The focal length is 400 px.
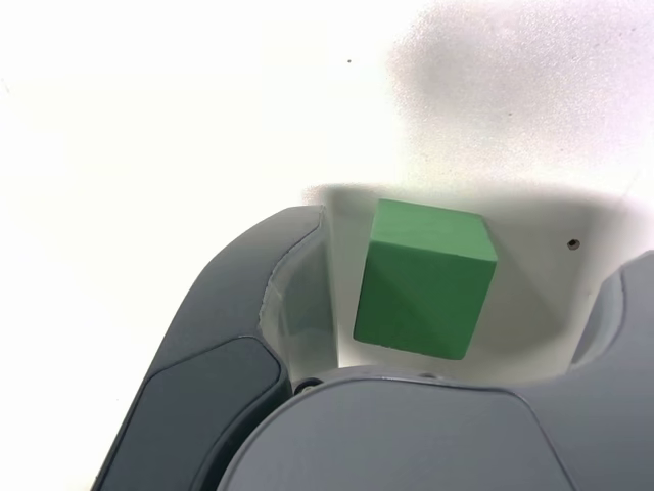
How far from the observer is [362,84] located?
0.14 metres

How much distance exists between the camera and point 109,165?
0.17 meters

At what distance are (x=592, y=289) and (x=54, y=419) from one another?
1.059ft

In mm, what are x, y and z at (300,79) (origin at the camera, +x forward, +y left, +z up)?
(144, 8, 60)

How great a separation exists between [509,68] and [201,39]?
0.354 feet

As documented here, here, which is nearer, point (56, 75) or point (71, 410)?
point (56, 75)

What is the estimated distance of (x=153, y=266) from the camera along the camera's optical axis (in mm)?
194

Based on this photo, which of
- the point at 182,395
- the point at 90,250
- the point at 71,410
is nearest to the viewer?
the point at 182,395

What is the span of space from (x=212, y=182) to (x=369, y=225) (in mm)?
68

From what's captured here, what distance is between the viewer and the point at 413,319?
0.402ft

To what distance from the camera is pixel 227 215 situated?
174 millimetres

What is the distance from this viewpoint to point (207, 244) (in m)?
0.18

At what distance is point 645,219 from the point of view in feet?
0.46

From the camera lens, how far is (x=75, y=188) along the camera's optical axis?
183 mm

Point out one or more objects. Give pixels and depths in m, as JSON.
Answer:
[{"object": "green cube", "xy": [424, 278], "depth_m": 0.118}]

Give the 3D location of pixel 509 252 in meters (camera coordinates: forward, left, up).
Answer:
(0.156, -0.073, -0.002)

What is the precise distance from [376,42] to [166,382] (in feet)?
0.40

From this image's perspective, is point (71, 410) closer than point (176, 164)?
No
